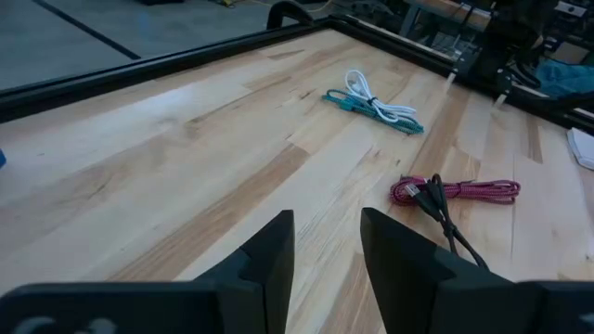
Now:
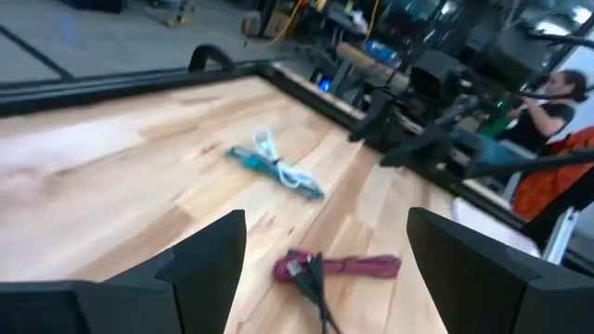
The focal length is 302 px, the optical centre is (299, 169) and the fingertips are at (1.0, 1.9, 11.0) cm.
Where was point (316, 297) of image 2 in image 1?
[440, 214]
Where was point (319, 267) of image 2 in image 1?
[438, 187]
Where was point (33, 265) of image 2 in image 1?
[196, 189]
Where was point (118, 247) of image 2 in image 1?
[254, 176]
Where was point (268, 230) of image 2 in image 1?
[376, 161]
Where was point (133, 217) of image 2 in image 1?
[258, 152]
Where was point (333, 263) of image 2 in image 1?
[448, 186]
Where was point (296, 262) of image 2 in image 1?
[412, 184]
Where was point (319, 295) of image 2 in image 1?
[443, 212]
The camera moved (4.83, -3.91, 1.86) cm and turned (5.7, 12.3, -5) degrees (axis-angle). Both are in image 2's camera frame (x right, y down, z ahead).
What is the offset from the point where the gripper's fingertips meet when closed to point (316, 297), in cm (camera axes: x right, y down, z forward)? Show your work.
In image 1: (440, 214)
Lens distortion: small
Corrected for the turn = (440, 214) rotated by (-5.7, -12.3, 5) degrees = (364, 250)
Shift in x = 364 − 316 = 48 px
Pixels from centre = 364 − 299 = 65 px
Depth = (focal length × move right − pixels from centre × move ahead) ÷ shift = (302 × 4.83 − 65 × 1.86) ÷ 48 = (1458.66 − 120.9) ÷ 48 = 1337.76 ÷ 48 = 27.9 cm
Right of the camera = (x − centre x) × depth ÷ focal length = (316 − 299) × 27.9 ÷ 302 = 1.6 cm
Down from the camera = (y − centre y) × depth ÷ focal length = (297 − 169) × 27.9 ÷ 302 = 11.8 cm
From the fingertips = (right, down, depth) − fingertips = (1.6, 11.8, 27.9) − (1.0, 1.9, 11.0) = (0.6, 9.9, 16.9) cm
If I closed now, would that point be between the fingertips? no
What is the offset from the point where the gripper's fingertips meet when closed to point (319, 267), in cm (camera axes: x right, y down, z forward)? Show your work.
In image 1: (438, 187)
Lens distortion: small
Corrected for the turn = (438, 187) rotated by (-5.7, -12.3, 5) degrees = (364, 224)
Shift in x = 364 − 319 = 45 px
Pixels from centre = 364 − 299 = 65 px
Depth = (focal length × move right − pixels from centre × move ahead) ÷ shift = (302 × 4.83 − 65 × 1.86) ÷ 45 = (1458.66 − 120.9) ÷ 45 = 1337.76 ÷ 45 = 29.7 cm
Right of the camera = (x − centre x) × depth ÷ focal length = (319 − 299) × 29.7 ÷ 302 = 2.0 cm
Down from the camera = (y − centre y) × depth ÷ focal length = (267 − 169) × 29.7 ÷ 302 = 9.6 cm
From the fingertips = (right, down, depth) − fingertips = (2.0, 9.6, 29.7) − (1.0, 1.9, 11.0) = (1.0, 7.7, 18.7) cm
If I closed now, would that point be between the fingertips? no
